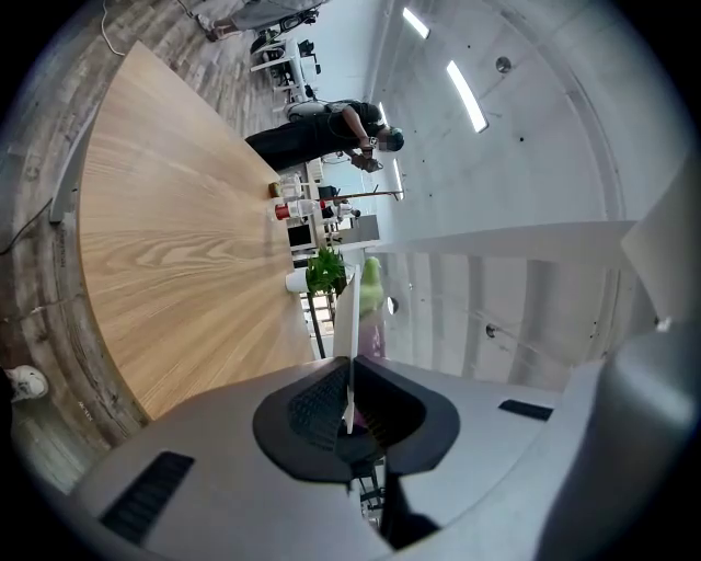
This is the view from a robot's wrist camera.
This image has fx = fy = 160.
the surface at 495,221 z distance from camera (inches): 84.4
the surface at 290,263 vs the surface at 414,297 closest: surface at 290,263
the surface at 456,174 to the surface at 289,283 depth separation (inches): 82.2
shallower of the surface at 229,190 and the surface at 288,213: surface at 229,190
